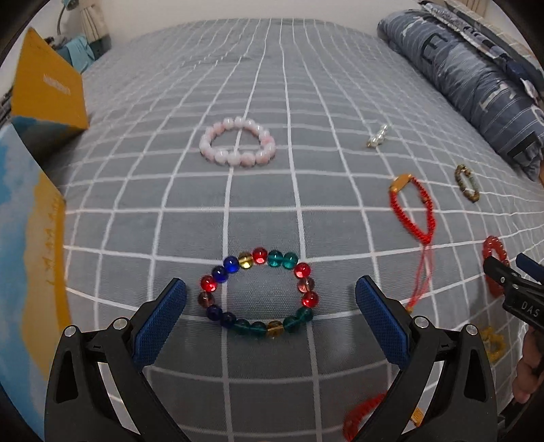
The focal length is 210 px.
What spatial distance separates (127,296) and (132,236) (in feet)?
0.15

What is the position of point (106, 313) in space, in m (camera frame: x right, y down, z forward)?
(-0.114, 0.062, 0.101)

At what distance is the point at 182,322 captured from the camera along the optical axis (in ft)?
0.35

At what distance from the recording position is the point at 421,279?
0.12 meters

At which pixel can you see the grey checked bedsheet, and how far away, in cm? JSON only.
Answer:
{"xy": [258, 190], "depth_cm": 15.3}

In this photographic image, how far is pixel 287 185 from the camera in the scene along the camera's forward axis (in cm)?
15.7

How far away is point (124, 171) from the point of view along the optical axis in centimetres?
16.3

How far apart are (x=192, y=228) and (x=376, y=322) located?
124mm

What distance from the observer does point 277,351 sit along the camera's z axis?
0.10m

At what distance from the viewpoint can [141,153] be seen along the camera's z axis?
6.99 inches

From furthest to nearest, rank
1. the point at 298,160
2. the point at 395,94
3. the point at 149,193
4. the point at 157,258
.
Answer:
1. the point at 395,94
2. the point at 298,160
3. the point at 149,193
4. the point at 157,258

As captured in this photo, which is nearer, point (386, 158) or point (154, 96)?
point (386, 158)

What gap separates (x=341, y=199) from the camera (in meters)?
0.15

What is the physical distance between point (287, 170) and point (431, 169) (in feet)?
0.59

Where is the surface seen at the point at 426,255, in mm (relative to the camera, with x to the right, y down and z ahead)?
(124, 26, 131)

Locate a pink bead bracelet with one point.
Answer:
(235, 157)

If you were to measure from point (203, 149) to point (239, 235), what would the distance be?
0.09m

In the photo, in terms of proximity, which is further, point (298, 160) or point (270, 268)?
point (298, 160)

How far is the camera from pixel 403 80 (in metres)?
0.42
